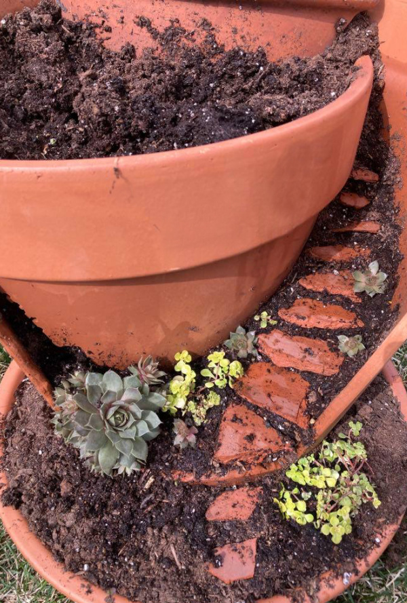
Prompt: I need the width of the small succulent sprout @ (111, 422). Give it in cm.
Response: 7.9 cm

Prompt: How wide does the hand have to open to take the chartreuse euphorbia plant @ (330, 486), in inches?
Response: 2.9 in

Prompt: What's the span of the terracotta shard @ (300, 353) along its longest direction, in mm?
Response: 68 mm

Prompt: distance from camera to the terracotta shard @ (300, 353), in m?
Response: 0.456 m

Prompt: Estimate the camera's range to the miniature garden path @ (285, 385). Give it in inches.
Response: 17.7 in

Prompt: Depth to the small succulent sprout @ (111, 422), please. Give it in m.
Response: 0.413 m

